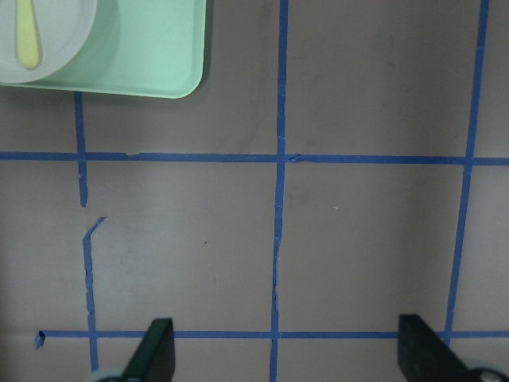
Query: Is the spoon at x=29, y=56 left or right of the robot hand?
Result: Left.
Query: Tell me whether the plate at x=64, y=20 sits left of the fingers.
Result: Yes.
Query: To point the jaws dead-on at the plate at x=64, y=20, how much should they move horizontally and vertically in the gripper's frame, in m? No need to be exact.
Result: Left: 0.23 meters, then up: 0.23 meters.
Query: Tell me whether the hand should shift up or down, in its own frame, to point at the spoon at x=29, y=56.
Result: Up.
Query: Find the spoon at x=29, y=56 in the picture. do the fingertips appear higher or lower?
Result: Lower.
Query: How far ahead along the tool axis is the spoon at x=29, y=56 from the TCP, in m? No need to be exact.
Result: Around 0.28 meters.
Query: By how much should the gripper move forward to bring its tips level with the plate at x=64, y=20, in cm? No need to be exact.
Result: Around 28 centimeters.
